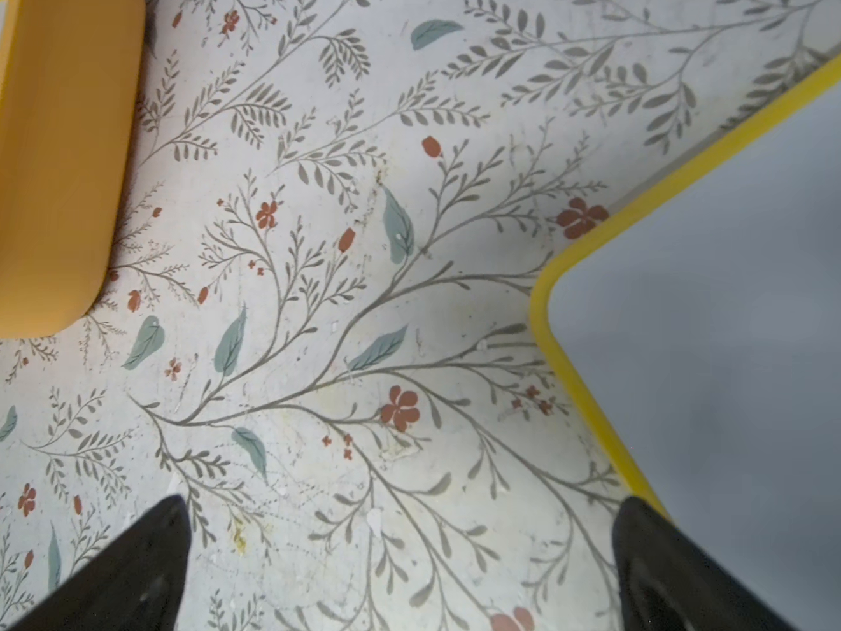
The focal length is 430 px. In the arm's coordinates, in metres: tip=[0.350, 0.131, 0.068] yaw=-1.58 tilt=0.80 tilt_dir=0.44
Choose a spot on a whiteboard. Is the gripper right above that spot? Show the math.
Whiteboard: at (796, 335)
Where the gripper would land: (478, 477)
Error right in the image: about 0.092 m
Error up in the image: about 0.041 m
Image right, in the arm's axes = (cos(yaw), sin(yaw)) = (cos(-1.58), sin(-1.58)) = (-0.009, -1.000)
Image up, in the arm's axes = (-sin(yaw), cos(yaw)) = (1.000, -0.009)
Move = error right * image right + error up * image up = 0.092 * (-0.009, -1.000) + 0.041 * (1.000, -0.009) = (0.040, -0.092) m
Goal = tip + move = (0.350, 0.131) + (0.040, -0.092) = (0.390, 0.039) m
Length of the move = sqrt(0.040^2 + (-0.092)^2) = 0.100 m
Lined up (within 0.02 m)? 0.100 >= 0.02, so no
